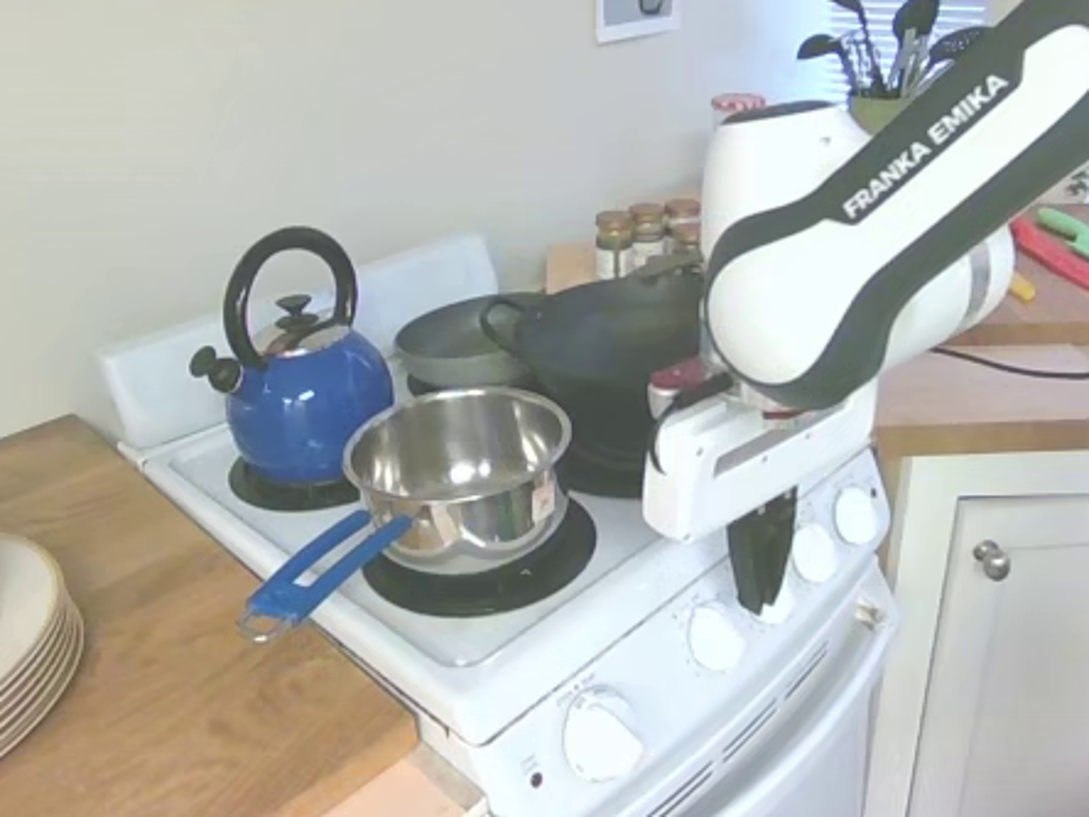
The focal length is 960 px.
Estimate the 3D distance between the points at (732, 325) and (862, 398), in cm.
24.9
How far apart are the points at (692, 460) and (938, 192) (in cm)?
23.5
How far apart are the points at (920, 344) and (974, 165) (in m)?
0.121
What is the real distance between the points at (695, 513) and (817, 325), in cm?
19.2
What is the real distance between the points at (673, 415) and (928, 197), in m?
0.222
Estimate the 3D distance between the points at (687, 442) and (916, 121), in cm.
24.2
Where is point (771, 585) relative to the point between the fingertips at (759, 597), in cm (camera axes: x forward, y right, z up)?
-1.1, 0.6, 1.2
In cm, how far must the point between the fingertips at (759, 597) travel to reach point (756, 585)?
2.5
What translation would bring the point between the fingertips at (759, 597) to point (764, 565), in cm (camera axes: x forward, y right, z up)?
-2.7, -0.4, 2.9
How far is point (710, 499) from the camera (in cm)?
59.1
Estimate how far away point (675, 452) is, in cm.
57.4
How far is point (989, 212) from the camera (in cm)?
37.9
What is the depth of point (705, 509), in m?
0.590
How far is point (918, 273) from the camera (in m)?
0.404
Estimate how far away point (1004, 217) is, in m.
0.383
